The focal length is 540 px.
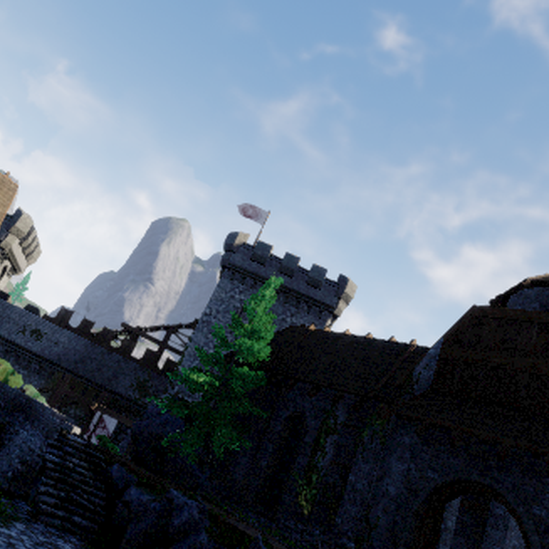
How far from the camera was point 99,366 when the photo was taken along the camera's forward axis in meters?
44.5

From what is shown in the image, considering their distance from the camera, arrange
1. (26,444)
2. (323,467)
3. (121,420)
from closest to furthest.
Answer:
(26,444) → (323,467) → (121,420)

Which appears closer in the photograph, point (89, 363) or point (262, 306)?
point (262, 306)

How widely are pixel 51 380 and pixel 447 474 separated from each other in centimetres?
3604

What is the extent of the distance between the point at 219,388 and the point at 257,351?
8.57ft

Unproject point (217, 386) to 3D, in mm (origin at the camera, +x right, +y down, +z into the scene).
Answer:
(-2565, 4848, 24890)

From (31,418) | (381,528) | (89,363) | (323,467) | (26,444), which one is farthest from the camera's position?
(89,363)

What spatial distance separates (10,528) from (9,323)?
110ft

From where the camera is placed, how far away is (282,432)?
2466 centimetres

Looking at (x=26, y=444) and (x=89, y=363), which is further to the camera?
(x=89, y=363)

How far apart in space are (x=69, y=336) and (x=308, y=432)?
2772 cm

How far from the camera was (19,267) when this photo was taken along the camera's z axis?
170 feet

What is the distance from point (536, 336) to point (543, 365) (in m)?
0.97

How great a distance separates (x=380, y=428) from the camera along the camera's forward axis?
21540 mm

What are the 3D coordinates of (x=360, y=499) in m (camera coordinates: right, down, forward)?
(3.08, 7.94, 20.79)

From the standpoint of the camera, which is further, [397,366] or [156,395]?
[156,395]

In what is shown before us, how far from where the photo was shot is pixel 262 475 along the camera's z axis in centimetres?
2403

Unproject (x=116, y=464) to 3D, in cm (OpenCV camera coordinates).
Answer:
(-571, 668, 2045)

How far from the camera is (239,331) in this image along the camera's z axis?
2520cm

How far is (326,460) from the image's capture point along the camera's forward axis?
883 inches

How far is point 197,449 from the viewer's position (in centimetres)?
2332

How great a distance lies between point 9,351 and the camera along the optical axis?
4396cm

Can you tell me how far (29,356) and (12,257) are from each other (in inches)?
380
